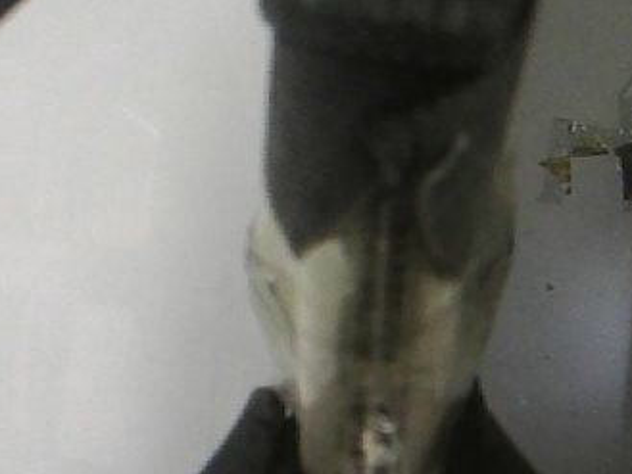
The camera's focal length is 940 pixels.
Ranking the spot at pixel (22,284) and the spot at pixel (575,98) by depth, the farther comes out as the spot at pixel (575,98).
Relative to the camera, the spot at pixel (244,284) sits at a depth of 37.4 cm.
A straight line from the spot at pixel (452,350) to the spot at pixel (575,98) would be 101.0 cm long.
Of the spot at pixel (619,179) and the spot at pixel (452,350), the one farther from the camera is the spot at pixel (619,179).
In the depth comparison of the spot at pixel (511,379) and the spot at pixel (431,352), the closer one is the spot at pixel (431,352).
